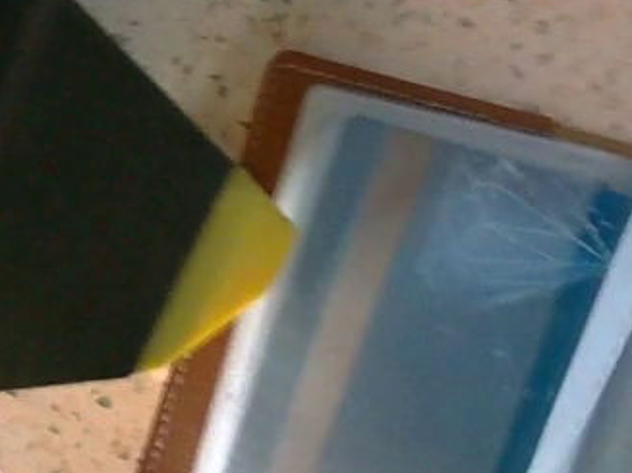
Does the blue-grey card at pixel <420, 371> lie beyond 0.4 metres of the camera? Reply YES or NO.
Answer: NO.
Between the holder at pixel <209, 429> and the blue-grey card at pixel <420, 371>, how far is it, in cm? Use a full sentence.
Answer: The direct distance between the blue-grey card at pixel <420, 371> and the holder at pixel <209, 429> works out to 5.0 centimetres.
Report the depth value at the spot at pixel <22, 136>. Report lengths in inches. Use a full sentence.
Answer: From the viewpoint of this photo, the spot at pixel <22, 136> is 3.5 inches away.
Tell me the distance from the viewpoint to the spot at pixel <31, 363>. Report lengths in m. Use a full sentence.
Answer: From the lens, the spot at pixel <31, 363> is about 0.103 metres away.
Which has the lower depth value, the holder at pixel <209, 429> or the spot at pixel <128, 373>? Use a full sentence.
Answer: Of the two, the holder at pixel <209, 429> and the spot at pixel <128, 373>, the one nearest the camera is the spot at pixel <128, 373>.
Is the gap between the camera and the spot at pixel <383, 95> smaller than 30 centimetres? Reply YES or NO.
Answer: YES.
